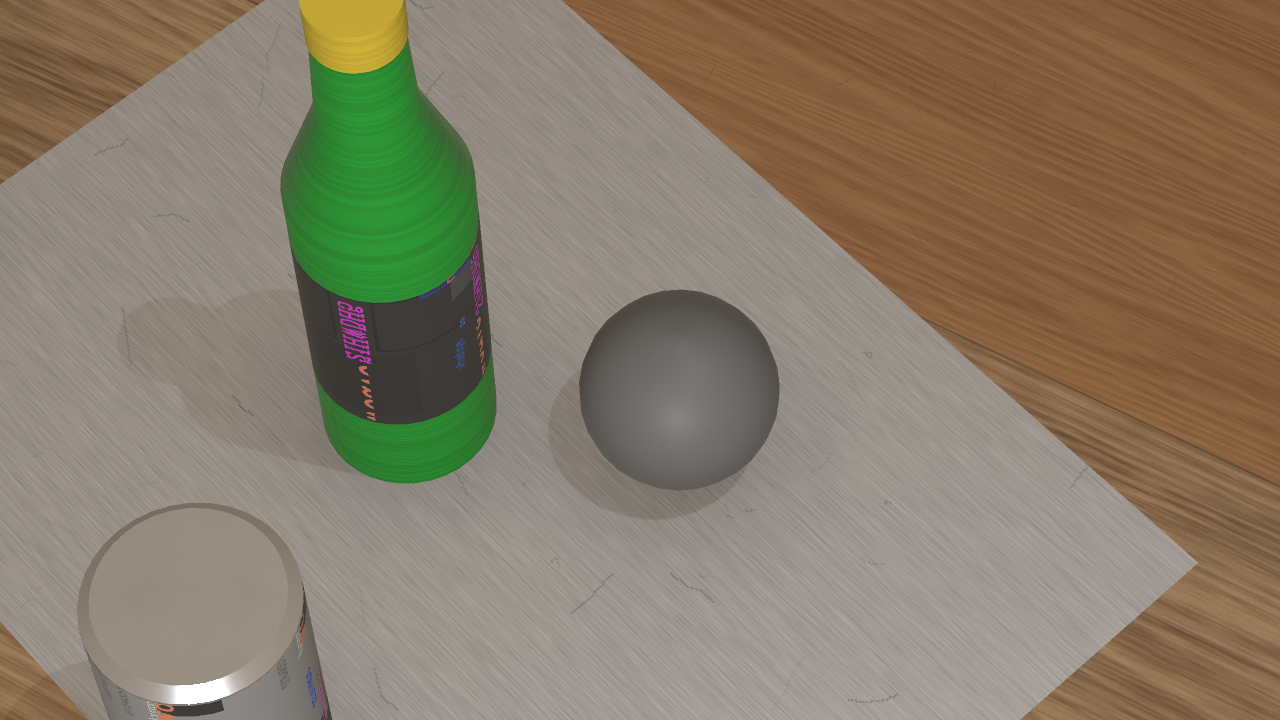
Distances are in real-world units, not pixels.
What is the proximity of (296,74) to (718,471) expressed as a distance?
0.242m

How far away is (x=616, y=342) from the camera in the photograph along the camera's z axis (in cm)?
107.3

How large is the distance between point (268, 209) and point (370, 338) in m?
0.154

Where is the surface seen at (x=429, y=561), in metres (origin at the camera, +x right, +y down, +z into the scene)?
(-0.070, 0.067, 1.099)

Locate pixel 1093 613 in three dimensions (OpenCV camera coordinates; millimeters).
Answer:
(150, 84, 1086)

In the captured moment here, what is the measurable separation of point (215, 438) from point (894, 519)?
233mm

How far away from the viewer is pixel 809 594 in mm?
1091

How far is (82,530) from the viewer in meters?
1.107

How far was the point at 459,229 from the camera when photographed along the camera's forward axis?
1007mm

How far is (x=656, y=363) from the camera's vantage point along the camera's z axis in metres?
1.062

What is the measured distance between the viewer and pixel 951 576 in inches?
43.06

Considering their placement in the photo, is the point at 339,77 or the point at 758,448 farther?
the point at 758,448

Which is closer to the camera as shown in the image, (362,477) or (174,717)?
(174,717)

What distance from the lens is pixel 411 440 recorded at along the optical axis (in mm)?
1090

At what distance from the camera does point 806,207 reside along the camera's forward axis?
7.506 feet

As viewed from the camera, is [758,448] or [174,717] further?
[758,448]

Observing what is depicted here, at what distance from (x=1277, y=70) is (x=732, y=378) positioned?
1.364 meters

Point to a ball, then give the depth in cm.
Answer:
[679,390], 106.0 cm
